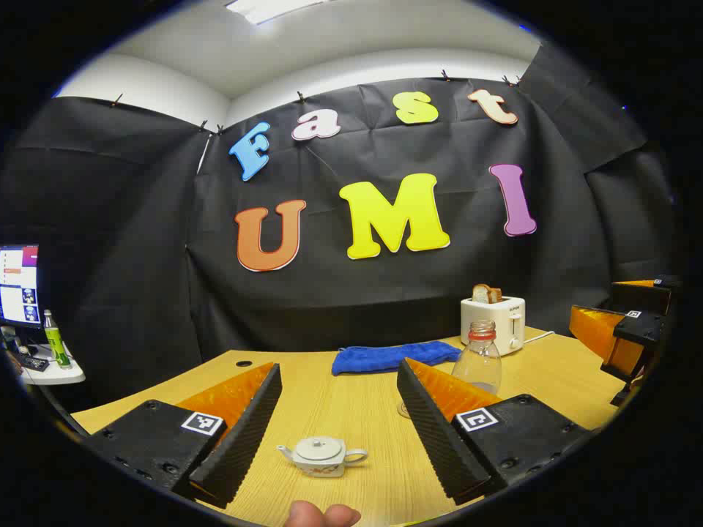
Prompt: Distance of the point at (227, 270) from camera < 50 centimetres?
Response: no

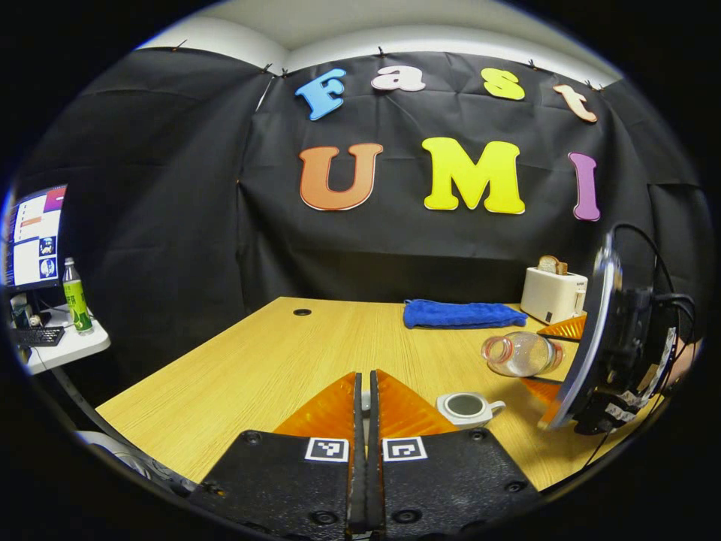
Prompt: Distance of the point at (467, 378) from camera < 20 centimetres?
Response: no

